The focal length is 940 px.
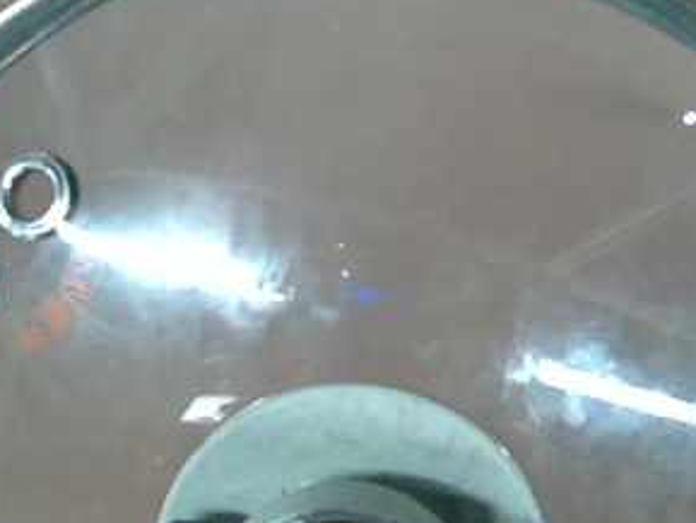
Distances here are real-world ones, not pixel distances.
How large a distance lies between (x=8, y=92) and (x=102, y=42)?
22 millimetres

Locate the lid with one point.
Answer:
(350, 148)

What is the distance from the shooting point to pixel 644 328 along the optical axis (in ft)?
0.693

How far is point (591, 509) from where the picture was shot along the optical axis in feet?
0.716

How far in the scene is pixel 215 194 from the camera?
0.661ft

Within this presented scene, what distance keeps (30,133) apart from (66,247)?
2.5cm

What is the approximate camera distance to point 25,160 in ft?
0.648

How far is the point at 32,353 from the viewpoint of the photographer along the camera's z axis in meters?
0.205

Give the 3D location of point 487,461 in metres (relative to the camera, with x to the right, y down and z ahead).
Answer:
(0.025, 0.036, 0.166)

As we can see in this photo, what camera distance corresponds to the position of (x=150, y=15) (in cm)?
19.8

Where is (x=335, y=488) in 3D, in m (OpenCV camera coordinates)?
(-0.002, 0.037, 0.154)

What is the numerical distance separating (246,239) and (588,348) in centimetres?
8.5

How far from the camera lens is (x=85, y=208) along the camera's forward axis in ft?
0.655

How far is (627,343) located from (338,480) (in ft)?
0.281

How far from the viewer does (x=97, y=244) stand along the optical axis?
20.1 centimetres
